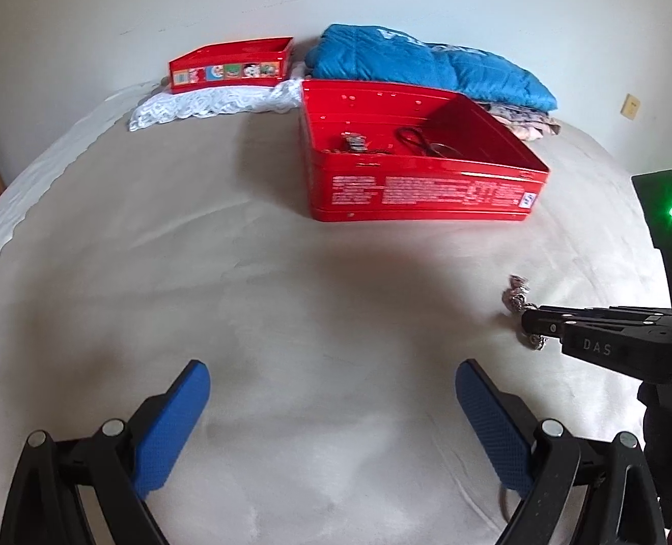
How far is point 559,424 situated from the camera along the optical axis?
63 millimetres

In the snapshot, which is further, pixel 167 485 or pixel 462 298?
pixel 462 298

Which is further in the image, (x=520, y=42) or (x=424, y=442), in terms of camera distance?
(x=520, y=42)

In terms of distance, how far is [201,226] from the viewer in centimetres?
26.1

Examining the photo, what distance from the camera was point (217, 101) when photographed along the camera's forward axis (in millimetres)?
430

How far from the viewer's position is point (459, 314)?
219 millimetres

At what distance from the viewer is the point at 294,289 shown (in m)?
0.224

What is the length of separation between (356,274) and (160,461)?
0.190 meters

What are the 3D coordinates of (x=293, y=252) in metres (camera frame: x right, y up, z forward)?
(-0.034, 0.016, 0.247)

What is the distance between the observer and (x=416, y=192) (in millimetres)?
261

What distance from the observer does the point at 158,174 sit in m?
0.318

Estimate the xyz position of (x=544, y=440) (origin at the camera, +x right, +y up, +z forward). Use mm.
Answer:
(54, -43, 59)

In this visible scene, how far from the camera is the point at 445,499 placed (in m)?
0.135

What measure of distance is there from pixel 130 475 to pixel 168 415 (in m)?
0.025

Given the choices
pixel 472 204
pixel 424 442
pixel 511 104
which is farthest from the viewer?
pixel 511 104

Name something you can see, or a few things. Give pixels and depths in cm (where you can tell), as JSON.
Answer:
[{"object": "red tin lid", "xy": [232, 68], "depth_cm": 45.2}, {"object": "folded blue quilt", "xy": [428, 65], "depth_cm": 42.8}, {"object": "white lace cloth", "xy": [210, 103]}, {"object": "necklace", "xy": [518, 294]}]

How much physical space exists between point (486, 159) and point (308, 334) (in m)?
0.338

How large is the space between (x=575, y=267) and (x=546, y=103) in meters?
0.386
